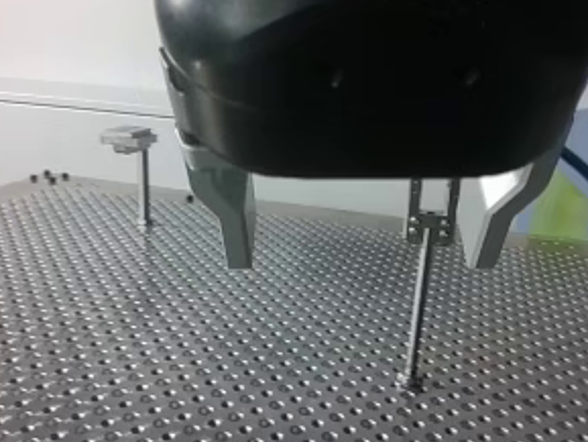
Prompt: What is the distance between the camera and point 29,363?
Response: 43.1 cm.

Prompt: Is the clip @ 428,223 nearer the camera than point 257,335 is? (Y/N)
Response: Y.

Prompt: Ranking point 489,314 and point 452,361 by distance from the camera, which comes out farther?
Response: Point 489,314.

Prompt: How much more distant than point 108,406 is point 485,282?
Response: 21.9 cm.

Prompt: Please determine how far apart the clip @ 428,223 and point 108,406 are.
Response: 23.1 cm.

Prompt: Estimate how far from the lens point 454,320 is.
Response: 52.2 cm.

